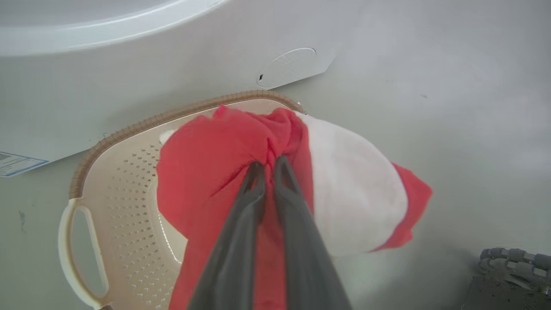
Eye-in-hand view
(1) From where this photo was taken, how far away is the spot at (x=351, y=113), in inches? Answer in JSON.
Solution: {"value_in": 18.3}
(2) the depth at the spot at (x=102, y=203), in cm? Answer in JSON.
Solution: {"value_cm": 24.4}
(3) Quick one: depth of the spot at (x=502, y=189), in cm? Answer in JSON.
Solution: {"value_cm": 45.0}
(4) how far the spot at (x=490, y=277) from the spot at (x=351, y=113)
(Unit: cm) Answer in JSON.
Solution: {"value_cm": 41.8}
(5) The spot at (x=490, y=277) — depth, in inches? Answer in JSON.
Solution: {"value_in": 15.0}
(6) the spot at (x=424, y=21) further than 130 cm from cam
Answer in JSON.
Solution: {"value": false}
